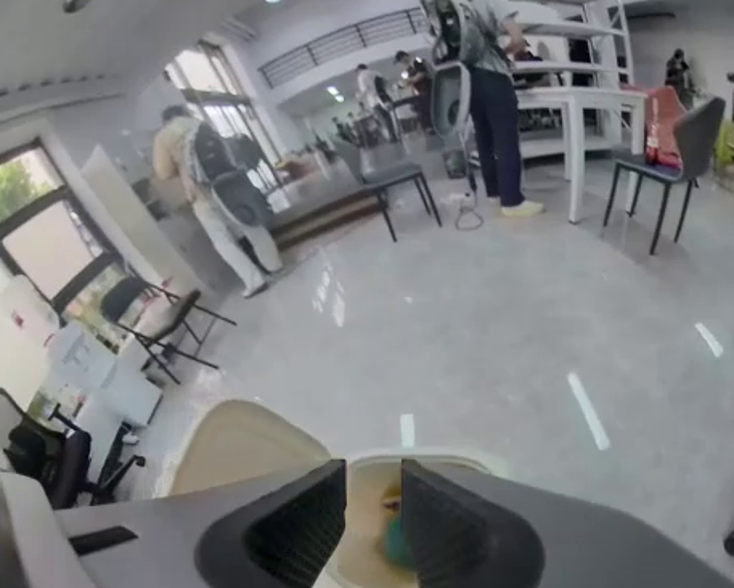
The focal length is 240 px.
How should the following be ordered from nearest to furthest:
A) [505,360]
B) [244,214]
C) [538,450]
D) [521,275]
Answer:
[538,450]
[505,360]
[521,275]
[244,214]

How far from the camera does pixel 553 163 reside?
2063 millimetres

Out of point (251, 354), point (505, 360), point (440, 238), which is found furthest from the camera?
point (440, 238)

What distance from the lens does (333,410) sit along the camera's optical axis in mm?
815

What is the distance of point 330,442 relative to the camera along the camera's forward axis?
0.71m

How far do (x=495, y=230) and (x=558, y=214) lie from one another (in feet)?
1.46

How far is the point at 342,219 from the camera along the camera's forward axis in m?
2.37

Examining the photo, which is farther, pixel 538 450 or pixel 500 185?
pixel 500 185

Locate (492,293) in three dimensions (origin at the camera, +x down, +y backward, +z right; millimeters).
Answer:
(-17, -984, 536)

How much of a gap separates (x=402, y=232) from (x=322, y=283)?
27.39 inches

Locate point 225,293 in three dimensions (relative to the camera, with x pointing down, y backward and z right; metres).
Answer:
(-0.049, -2.291, -1.428)

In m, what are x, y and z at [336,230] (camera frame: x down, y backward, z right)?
(-0.620, -2.372, -0.293)

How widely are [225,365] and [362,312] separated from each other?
0.92m

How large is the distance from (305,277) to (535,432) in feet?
5.46

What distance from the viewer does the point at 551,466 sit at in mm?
414

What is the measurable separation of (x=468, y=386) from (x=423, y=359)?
200 mm

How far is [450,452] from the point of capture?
255 millimetres

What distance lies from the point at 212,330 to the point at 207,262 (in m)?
0.77

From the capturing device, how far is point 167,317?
1292 millimetres

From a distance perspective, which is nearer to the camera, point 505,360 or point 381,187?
point 505,360

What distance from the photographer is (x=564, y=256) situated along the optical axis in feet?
3.27

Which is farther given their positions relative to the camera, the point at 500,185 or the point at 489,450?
the point at 500,185

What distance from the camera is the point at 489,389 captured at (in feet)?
2.16
